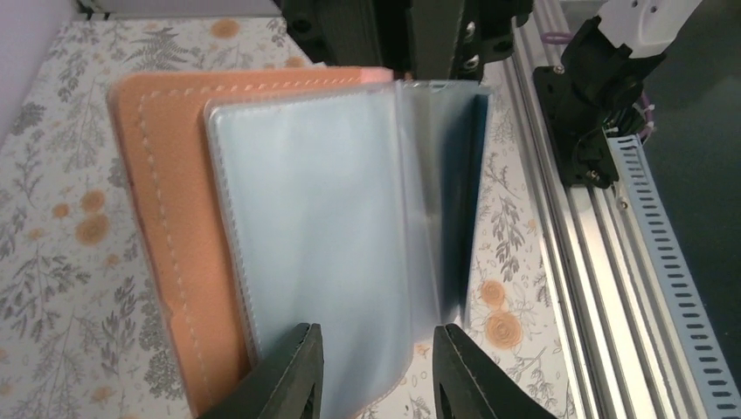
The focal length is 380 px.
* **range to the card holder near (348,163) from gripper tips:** 4.6 centimetres
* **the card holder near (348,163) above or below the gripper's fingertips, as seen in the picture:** above
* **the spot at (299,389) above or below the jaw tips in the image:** below
